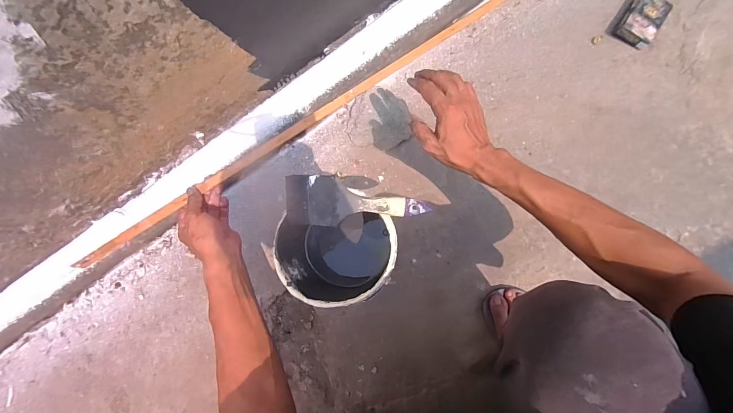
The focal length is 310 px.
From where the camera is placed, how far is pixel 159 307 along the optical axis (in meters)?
0.653

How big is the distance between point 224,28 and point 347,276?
16.71 inches

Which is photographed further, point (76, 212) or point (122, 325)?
point (122, 325)

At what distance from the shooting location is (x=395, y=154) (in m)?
0.627

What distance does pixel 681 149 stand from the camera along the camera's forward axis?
55.7 cm

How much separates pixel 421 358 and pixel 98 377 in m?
0.655

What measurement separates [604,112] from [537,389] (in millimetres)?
563

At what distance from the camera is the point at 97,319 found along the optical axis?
0.654 metres

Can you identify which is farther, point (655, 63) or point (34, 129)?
point (655, 63)

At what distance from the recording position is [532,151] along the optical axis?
597mm

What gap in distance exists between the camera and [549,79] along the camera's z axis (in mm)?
590

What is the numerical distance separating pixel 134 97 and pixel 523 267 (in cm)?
68.3

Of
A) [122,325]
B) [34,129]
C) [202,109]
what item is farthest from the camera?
[122,325]

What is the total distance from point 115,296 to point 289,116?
526 mm

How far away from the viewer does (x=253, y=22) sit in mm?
448

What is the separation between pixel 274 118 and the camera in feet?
1.905

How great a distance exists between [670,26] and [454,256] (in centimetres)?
57.3

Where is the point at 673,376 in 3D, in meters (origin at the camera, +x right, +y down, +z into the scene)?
(0.186, 0.103, 0.191)

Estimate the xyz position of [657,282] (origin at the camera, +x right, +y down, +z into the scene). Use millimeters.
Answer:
(278, 72, 300)

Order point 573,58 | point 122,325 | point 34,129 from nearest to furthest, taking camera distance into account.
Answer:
point 34,129 → point 573,58 → point 122,325

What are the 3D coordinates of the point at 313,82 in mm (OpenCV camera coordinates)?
(-99, -233, 590)

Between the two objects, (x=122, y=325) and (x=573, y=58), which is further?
(x=122, y=325)

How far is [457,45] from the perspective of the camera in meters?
0.627
